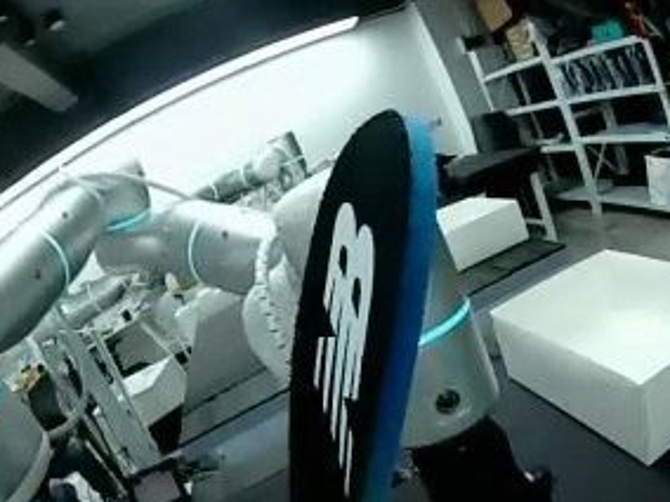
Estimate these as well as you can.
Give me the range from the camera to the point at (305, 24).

4.668 m

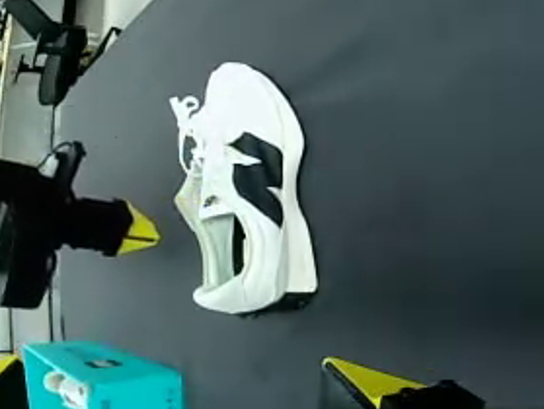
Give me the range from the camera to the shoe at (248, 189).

0.399 m

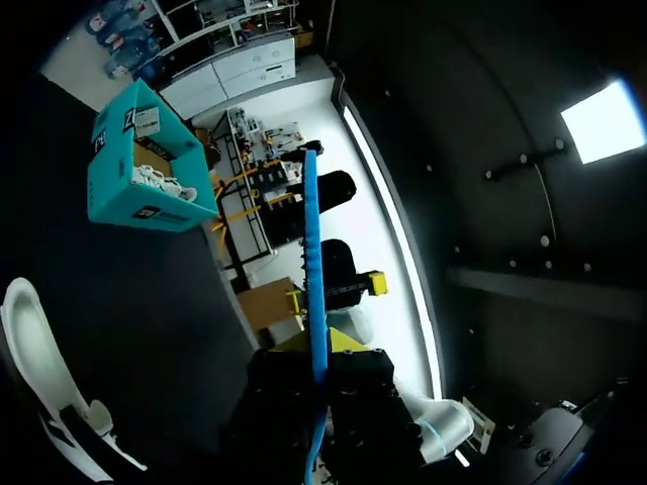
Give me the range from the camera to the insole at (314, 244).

0.094 m

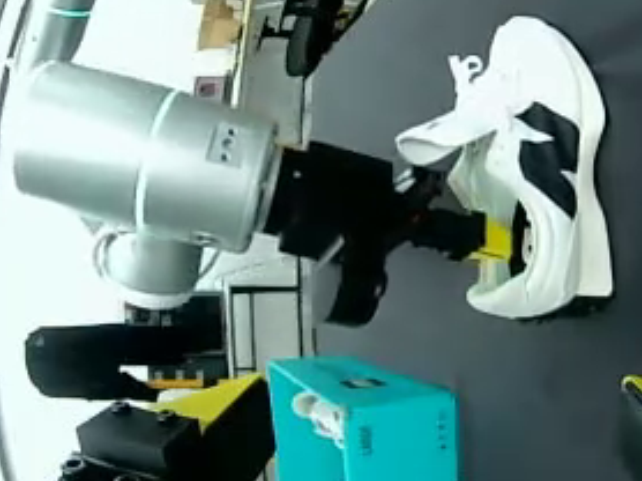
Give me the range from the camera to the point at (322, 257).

0.329 m

